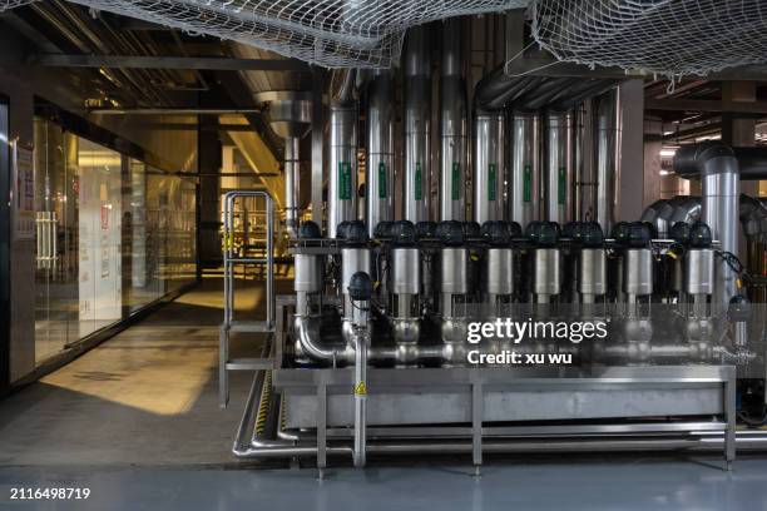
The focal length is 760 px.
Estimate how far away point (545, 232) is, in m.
4.56
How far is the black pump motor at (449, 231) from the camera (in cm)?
444.9
